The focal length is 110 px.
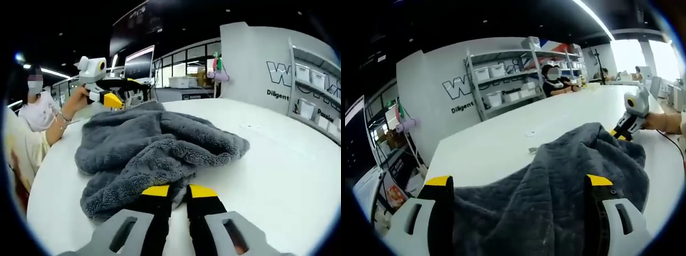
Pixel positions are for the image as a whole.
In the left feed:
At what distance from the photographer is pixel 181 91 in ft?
6.807

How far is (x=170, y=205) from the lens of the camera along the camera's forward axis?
78mm

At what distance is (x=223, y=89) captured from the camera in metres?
2.397

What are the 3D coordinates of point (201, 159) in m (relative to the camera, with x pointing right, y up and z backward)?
(0.024, -0.026, -0.107)

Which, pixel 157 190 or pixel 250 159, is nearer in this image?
pixel 157 190

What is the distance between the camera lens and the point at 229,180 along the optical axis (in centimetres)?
12.5

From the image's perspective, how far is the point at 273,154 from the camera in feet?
0.532

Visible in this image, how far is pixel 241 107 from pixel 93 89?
73.2 centimetres

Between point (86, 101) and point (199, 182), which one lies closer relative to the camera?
point (199, 182)

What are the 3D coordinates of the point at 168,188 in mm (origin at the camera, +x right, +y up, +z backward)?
(-8, -50, -95)

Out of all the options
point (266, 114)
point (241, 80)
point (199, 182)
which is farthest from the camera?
point (241, 80)

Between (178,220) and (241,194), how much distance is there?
7.7 cm

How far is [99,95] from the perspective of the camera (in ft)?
0.656

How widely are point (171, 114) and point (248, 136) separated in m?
0.200

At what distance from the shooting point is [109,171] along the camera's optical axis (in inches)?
4.88

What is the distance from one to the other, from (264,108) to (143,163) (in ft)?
2.923

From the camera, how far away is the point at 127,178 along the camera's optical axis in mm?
92

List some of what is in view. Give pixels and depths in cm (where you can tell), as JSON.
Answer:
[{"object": "towel", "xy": [154, 146], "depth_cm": 11.4}, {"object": "monitor", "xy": [139, 63], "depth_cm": 63.1}, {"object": "table", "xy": [277, 160]}]
